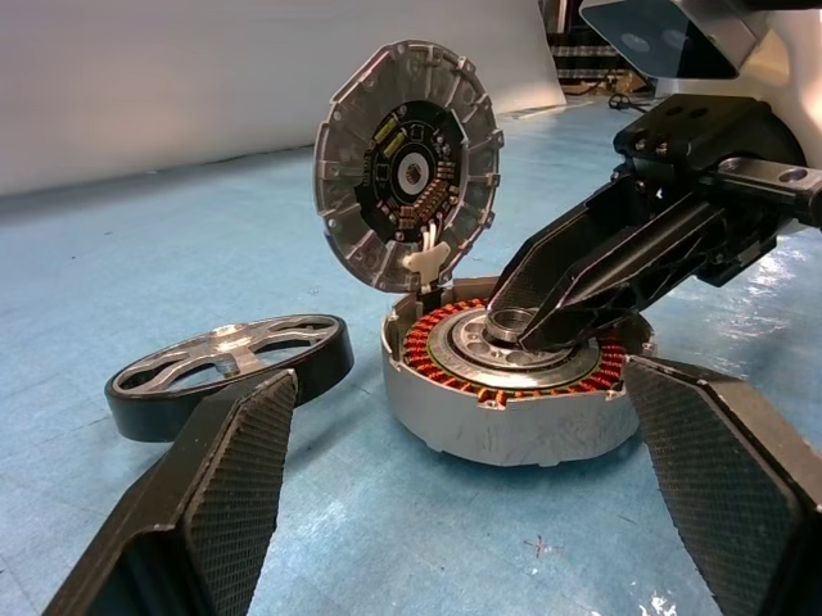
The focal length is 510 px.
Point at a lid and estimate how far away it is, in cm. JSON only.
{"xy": [409, 140], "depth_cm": 18.3}
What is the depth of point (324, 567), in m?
0.130
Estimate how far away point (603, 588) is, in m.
0.123
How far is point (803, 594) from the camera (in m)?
0.060
